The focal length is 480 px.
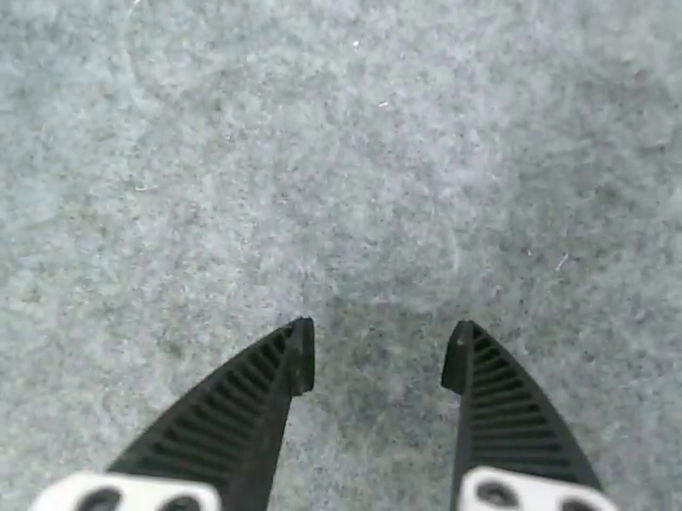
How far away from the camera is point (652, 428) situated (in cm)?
13.3

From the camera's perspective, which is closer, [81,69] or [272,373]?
[272,373]

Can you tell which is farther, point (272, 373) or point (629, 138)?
point (629, 138)

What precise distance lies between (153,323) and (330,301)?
0.170ft

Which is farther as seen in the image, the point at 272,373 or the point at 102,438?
the point at 102,438

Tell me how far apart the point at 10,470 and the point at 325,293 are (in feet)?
0.34

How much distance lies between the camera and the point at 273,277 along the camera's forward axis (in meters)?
0.14

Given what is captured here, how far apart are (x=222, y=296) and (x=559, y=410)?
0.10m

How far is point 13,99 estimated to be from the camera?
0.15 m

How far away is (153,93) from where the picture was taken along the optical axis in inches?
5.77

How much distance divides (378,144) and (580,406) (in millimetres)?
94

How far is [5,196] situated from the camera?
145 millimetres

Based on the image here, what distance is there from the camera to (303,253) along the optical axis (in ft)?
0.46

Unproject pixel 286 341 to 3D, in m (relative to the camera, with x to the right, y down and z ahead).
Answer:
(-0.016, 0.021, 0.117)

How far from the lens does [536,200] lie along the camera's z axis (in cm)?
14.0

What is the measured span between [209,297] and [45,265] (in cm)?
5.0

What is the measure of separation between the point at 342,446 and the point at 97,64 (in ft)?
0.45

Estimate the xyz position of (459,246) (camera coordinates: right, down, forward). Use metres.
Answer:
(0.031, -0.003, 0.139)

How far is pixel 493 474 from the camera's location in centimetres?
7.4

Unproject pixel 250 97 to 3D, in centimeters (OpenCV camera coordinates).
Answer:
(-3.1, -4.8, 14.5)

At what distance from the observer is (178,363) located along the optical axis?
0.14 meters
